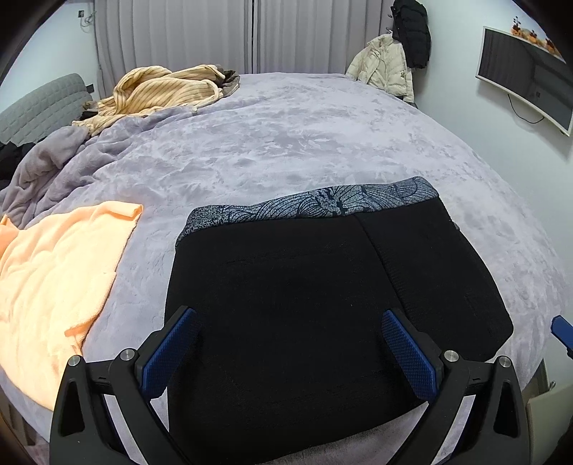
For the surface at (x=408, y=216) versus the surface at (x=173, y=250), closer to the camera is the surface at (x=408, y=216).
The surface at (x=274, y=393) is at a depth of 9.9 cm.
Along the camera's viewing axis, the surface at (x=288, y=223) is 17.6 cm out.
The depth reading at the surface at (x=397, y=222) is 17.9 cm.
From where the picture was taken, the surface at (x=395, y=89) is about 129.7 cm away.
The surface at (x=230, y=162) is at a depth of 35.4 cm.
